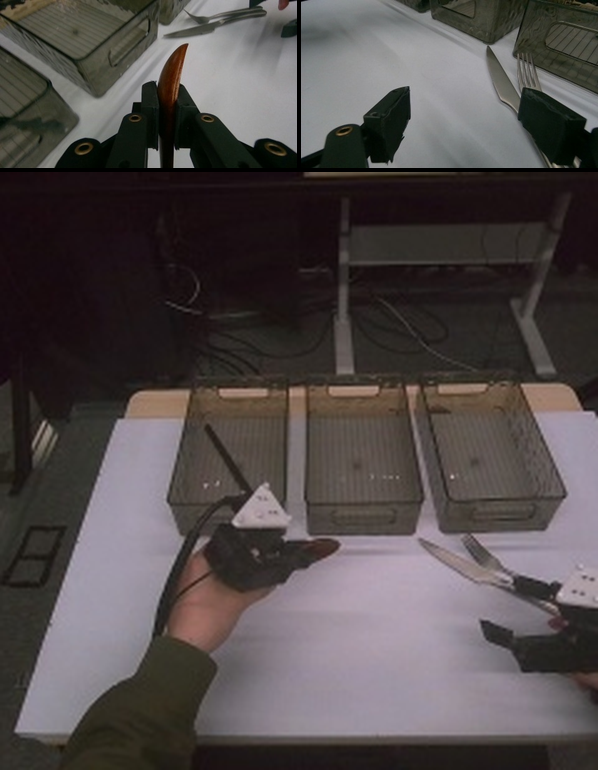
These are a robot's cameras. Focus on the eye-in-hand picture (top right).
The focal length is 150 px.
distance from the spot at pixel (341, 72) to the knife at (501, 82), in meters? 0.213 meters
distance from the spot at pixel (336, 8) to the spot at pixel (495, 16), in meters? 0.393 meters
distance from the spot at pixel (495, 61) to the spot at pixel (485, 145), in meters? 0.113 meters
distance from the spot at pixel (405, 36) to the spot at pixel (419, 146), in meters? 0.196 meters
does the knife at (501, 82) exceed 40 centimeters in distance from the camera no
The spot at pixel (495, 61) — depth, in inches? 7.9 inches
